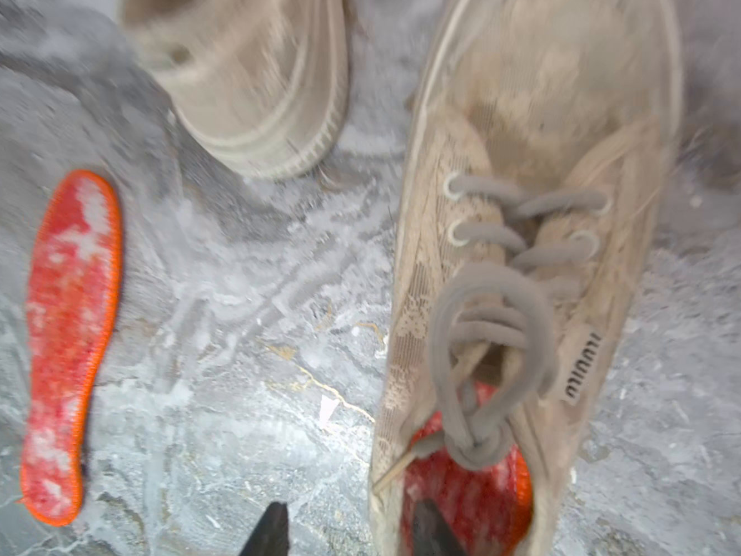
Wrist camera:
Suppose the beige shoe @ column 239, row 47 moved straight down the image without any sideways drift. Would it end up in the left half of the frame? Answer in JSON.
=> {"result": "yes"}
Dragging both straight at the camera, does the beige shoe @ column 239, row 47 reach it before the orange insole @ column 73, row 285? Answer in JSON.
=> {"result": "yes"}
If the orange insole @ column 73, row 285 and the beige shoe @ column 239, row 47 traded places in a tray, with the beige shoe @ column 239, row 47 moving to where the orange insole @ column 73, row 285 is, which way in the image would the beige shoe @ column 239, row 47 move, right or left? Answer in JSON.
=> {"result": "left"}
Is the orange insole @ column 73, row 285 neither right of the centre nor in the exact middle of the photo? Answer in JSON.
=> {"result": "yes"}
